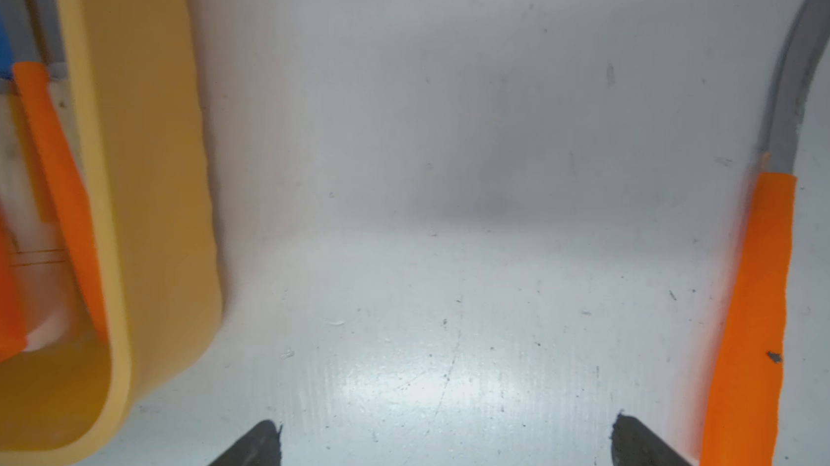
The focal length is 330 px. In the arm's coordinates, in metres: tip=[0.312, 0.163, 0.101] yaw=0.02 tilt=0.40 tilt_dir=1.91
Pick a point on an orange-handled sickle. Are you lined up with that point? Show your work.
Orange-handled sickle: at (65, 187)
Spot straight below the gripper: (441, 329)
Offset right in the picture ≈ -0.193 m
Offset up in the picture ≈ 0.069 m
Picture right, in the arm's axes = (cos(yaw), sin(yaw)) = (cos(0.02), sin(0.02)) = (1.000, 0.020)
Picture up, in the arm's axes = (-sin(yaw), cos(yaw)) = (-0.020, 1.000)
Move = offset right * picture right + offset up * picture up = -0.193 * (1.000, 0.020) + 0.069 * (-0.020, 1.000) = (-0.194, 0.065) m
New position = tip + move = (0.312, 0.163) + (-0.194, 0.065) = (0.118, 0.228) m
Length of the move = sqrt((-0.194)^2 + 0.065^2) = 0.205 m
Lined up (within 0.02 m)? 0.205 >= 0.02, so no
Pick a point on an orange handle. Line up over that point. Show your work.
Orange handle: at (738, 445)
Spot straight below the gripper: (441, 329)
Offset right in the picture ≈ 0.130 m
Offset up in the picture ≈ -0.036 m
Picture right, in the arm's axes = (cos(yaw), sin(yaw)) = (cos(0.02), sin(0.02)) = (1.000, 0.020)
Picture up, in the arm's axes = (-sin(yaw), cos(yaw)) = (-0.020, 1.000)
Move = offset right * picture right + offset up * picture up = 0.130 * (1.000, 0.020) + (-0.036) * (-0.020, 1.000) = (0.131, -0.033) m
New position = tip + move = (0.312, 0.163) + (0.131, -0.033) = (0.443, 0.130) m
Length of the move = sqrt(0.131^2 + (-0.033)^2) = 0.135 m
Lined up before moving (within 0.02 m)? 0.135 >= 0.02, so no
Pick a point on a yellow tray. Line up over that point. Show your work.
Yellow tray: at (36, 410)
Spot straight below the gripper: (441, 329)
Offset right in the picture ≈ -0.199 m
Offset up in the picture ≈ -0.035 m
Picture right, in the arm's axes = (cos(yaw), sin(yaw)) = (cos(0.02), sin(0.02)) = (1.000, 0.020)
Picture up, in the arm's axes = (-sin(yaw), cos(yaw)) = (-0.020, 1.000)
Move = offset right * picture right + offset up * picture up = -0.199 * (1.000, 0.020) + (-0.035) * (-0.020, 1.000) = (-0.198, -0.039) m
New position = tip + move = (0.312, 0.163) + (-0.198, -0.039) = (0.114, 0.124) m
Length of the move = sqrt((-0.198)^2 + (-0.039)^2) = 0.202 m
Lined up before moving (within 0.02 m)? 0.202 >= 0.02, so no
